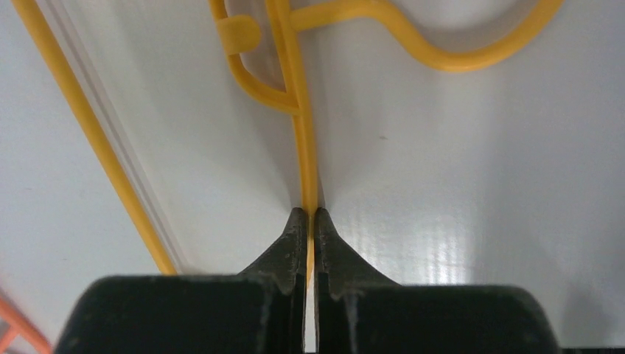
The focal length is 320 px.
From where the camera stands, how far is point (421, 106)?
0.404ft

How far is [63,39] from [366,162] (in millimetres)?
133

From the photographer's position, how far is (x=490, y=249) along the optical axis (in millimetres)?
151

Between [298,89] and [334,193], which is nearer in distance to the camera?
[298,89]

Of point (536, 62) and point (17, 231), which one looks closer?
point (536, 62)

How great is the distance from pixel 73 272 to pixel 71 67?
0.130 metres

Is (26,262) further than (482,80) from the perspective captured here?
Yes

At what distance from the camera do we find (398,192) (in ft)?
0.466

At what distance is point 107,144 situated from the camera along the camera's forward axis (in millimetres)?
147

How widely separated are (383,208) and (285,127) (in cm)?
5.8

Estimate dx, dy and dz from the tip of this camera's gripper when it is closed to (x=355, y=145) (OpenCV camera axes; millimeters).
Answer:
(19, -30, -16)

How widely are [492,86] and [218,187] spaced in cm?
12.3

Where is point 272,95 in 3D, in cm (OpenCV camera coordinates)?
(-1.6, -3.1, 12.0)

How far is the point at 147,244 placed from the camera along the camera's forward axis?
0.562 feet

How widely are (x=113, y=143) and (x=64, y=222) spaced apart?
67mm

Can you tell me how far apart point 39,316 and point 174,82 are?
8.25 inches

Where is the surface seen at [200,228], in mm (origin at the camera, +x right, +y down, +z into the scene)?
(-60, 27, 165)

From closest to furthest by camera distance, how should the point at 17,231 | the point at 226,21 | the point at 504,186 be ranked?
the point at 226,21 → the point at 504,186 → the point at 17,231

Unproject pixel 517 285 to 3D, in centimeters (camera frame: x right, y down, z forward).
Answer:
(10.2, 5.5, 15.9)

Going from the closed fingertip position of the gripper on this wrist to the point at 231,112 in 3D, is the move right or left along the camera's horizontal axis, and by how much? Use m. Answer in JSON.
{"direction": "left", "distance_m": 0.034}

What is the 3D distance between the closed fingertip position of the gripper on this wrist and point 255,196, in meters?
0.028

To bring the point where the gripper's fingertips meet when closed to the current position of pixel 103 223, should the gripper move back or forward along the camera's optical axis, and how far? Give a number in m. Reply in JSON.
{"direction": "forward", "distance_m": 0.021}

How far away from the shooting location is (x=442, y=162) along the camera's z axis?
133 mm

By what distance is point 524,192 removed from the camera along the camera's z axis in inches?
5.32

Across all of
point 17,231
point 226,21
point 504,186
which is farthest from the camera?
point 17,231

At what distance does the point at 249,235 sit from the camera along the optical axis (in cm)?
16.3

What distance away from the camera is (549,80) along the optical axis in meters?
0.114
